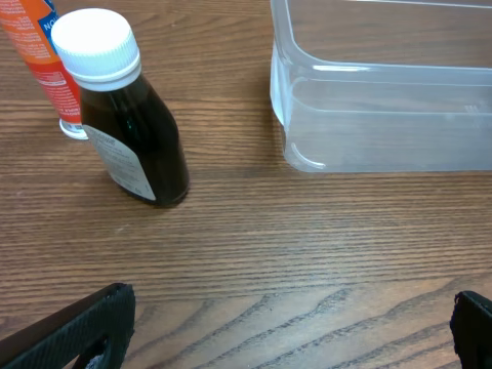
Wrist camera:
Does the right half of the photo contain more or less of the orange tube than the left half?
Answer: Less.
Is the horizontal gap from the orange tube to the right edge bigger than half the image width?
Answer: Yes.
